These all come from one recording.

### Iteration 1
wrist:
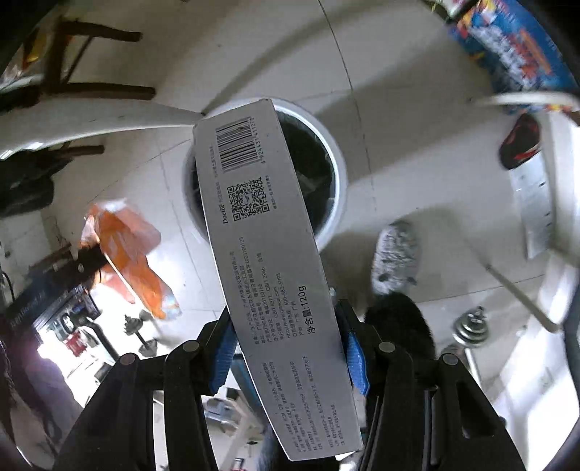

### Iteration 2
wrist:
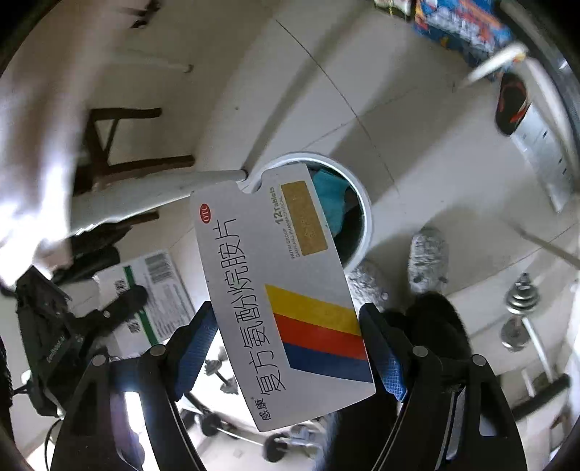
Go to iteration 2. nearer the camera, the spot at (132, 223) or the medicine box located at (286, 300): the medicine box located at (286, 300)
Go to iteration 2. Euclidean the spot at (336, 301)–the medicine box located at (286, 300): 3 cm
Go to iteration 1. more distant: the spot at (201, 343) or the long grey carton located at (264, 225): the long grey carton located at (264, 225)
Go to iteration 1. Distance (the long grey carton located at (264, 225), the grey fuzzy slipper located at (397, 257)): 47 cm
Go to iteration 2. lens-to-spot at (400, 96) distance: 45 cm
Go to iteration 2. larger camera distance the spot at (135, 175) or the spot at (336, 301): the spot at (135, 175)
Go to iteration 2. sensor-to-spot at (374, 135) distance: 52 cm
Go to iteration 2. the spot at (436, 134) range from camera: 44 cm
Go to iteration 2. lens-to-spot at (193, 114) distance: 71 cm
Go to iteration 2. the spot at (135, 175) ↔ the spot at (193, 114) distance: 34 cm
